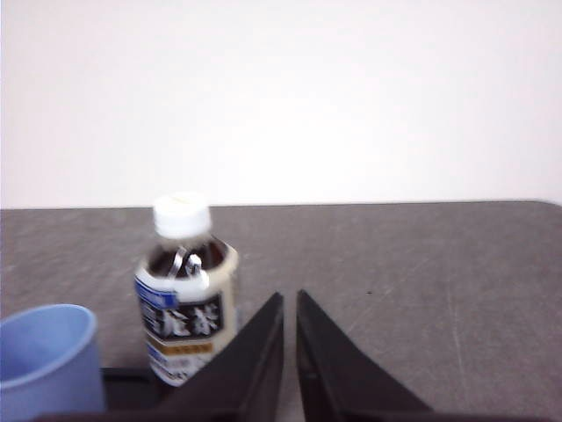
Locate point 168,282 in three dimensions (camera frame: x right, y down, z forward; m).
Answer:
(-0.065, 0.040, 0.216)

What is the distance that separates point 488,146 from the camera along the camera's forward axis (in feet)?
2.28

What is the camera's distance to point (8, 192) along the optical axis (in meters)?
0.76

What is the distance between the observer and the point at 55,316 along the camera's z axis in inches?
11.91

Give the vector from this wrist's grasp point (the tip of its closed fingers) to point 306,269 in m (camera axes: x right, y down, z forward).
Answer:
(0.025, 0.052, 0.418)

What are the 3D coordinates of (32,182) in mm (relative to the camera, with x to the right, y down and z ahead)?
(-481, -51, 750)

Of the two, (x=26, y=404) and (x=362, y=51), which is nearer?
(x=26, y=404)

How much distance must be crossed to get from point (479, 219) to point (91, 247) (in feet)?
2.07

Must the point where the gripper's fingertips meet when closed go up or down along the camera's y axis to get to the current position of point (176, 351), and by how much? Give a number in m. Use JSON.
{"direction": "down", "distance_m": 0.052}

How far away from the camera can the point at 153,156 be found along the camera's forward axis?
724 millimetres

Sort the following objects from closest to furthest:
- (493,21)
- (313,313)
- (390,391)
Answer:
(390,391) → (313,313) → (493,21)

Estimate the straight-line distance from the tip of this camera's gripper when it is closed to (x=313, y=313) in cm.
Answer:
2.0

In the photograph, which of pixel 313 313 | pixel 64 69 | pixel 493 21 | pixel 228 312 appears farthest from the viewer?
pixel 64 69

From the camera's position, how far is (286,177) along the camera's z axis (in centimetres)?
73.1

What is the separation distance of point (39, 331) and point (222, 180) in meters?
0.47

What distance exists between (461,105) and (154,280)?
61.9 cm

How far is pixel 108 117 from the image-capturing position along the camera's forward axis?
0.70 meters

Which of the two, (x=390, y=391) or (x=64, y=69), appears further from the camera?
(x=64, y=69)

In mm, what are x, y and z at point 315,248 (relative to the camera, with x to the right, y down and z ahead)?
(42, 58, 596)

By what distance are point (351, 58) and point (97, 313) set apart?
0.52 m

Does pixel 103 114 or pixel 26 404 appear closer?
pixel 26 404

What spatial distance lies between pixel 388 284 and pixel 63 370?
369 millimetres

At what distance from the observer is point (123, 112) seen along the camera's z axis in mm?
693

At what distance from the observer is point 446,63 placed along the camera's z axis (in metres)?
0.65

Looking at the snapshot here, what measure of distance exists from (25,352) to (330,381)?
0.31 m

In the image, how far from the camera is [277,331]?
0.323 ft

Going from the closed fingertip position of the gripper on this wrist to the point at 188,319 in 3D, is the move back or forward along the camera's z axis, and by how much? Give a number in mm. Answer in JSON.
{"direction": "forward", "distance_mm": 98}
